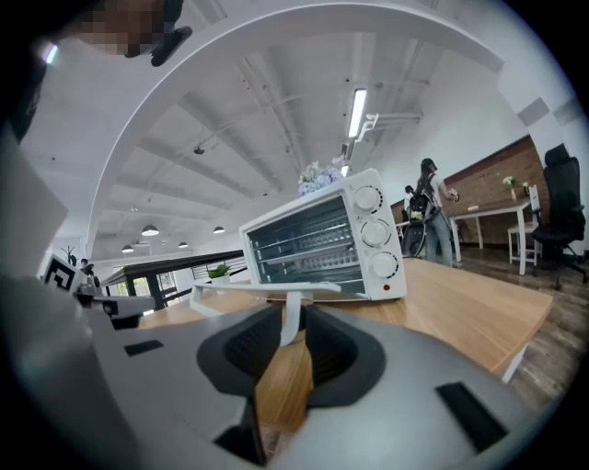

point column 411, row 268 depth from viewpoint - 38 cm
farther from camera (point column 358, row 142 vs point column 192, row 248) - Point column 192, row 248
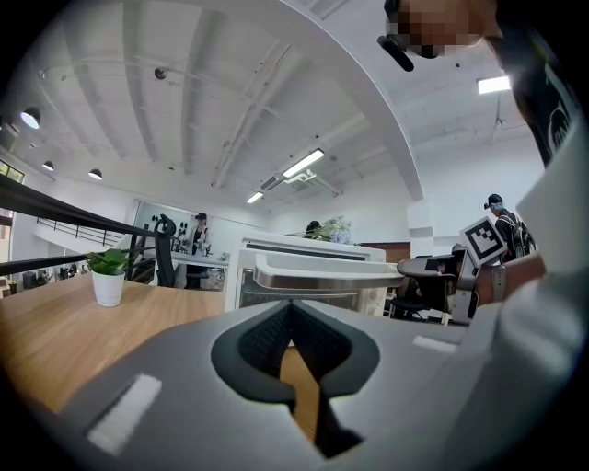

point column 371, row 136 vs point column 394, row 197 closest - Point column 371, row 136
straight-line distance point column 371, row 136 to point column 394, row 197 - 140 cm
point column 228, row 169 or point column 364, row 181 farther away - Point column 228, row 169
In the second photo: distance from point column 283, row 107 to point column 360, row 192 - 263 cm
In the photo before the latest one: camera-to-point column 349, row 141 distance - 268 cm
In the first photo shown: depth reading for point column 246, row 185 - 546 cm
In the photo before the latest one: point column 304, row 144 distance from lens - 351 cm
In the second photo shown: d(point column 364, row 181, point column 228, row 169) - 424 cm
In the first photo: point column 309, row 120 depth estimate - 263 cm
